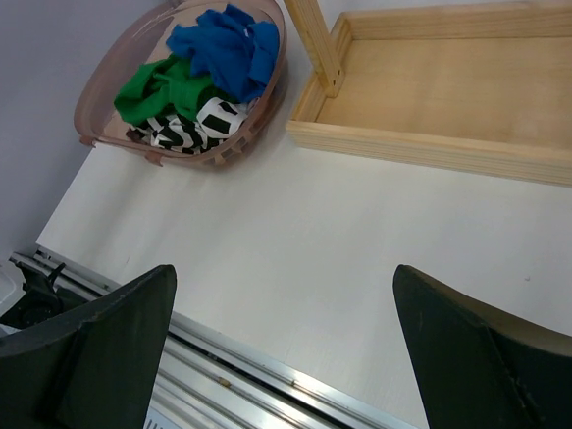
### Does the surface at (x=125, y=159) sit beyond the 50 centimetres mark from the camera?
yes

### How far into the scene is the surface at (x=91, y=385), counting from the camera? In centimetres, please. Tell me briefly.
Along the camera's viewing axis, the surface at (x=91, y=385) is 8.4 centimetres out.

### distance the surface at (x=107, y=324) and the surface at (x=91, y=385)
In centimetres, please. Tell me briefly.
The surface at (x=107, y=324) and the surface at (x=91, y=385) are 1.4 centimetres apart.

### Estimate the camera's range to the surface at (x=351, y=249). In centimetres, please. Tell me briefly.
The surface at (x=351, y=249) lies at roughly 50.6 centimetres from the camera.

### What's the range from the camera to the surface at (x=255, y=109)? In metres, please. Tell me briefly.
The distance between the lens and the surface at (x=255, y=109) is 0.560 metres.

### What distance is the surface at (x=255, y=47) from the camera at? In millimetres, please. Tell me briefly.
The distance between the lens and the surface at (x=255, y=47) is 586 millimetres.

